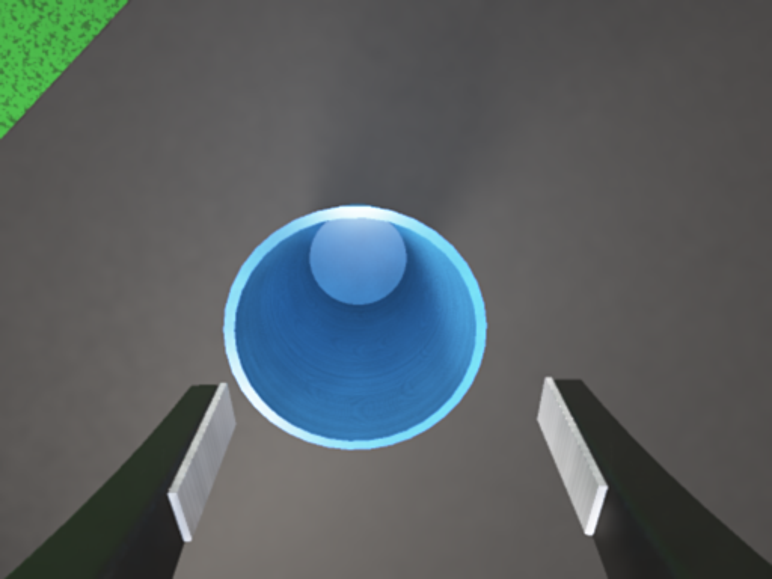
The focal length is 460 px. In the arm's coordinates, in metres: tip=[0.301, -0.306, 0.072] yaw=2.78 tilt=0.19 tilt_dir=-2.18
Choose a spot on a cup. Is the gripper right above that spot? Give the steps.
Cup: at (355, 327)
Spot straight below the gripper: (372, 261)
Gap right in the image ≈ -0.010 m
Gap up in the image ≈ -0.027 m
Image right, in the arm's axes = (cos(yaw), sin(yaw)) = (cos(2.78), sin(2.78)) = (-0.935, 0.354)
Image up, in the arm's axes = (-sin(yaw), cos(yaw)) = (-0.354, -0.935)
Move = gap right × image right + gap up × image up = -0.010 × (-0.935, 0.354) + (-0.027) × (-0.354, -0.935) = (0.019, 0.022) m
Target = tip + move = (0.301, -0.306) + (0.019, 0.022) = (0.320, -0.284) m
Distance to move = √(0.019² + 0.022²) = 0.029 m
Lined up (within 0.02 m)? 0.029 ≥ 0.02, so no
